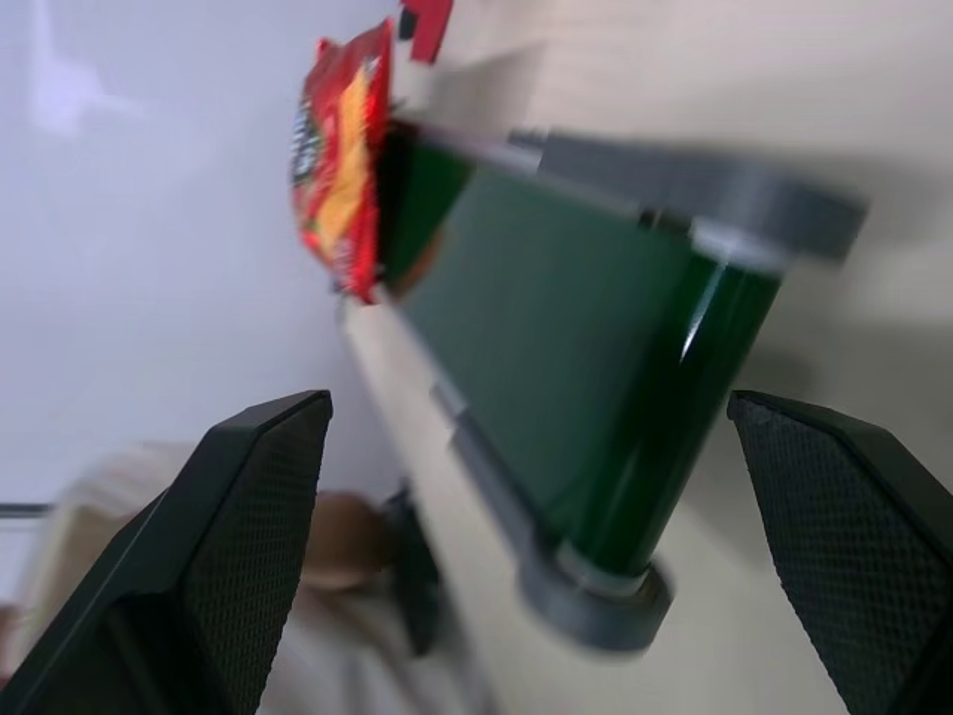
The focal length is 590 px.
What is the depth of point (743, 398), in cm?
9.7
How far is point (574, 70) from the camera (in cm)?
30.4
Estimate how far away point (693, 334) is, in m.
0.11
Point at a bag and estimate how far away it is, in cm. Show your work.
Pixel: (340, 148)
Edge pixels: (330, 273), (348, 42)
Size in the image = √((348 − 330)² + (273 − 42)²) = 232 px
Real size ≈ 13.8 cm
Distance = focal length × real size / size in the image = 590 × 13.8 / 232 = 35.1 cm
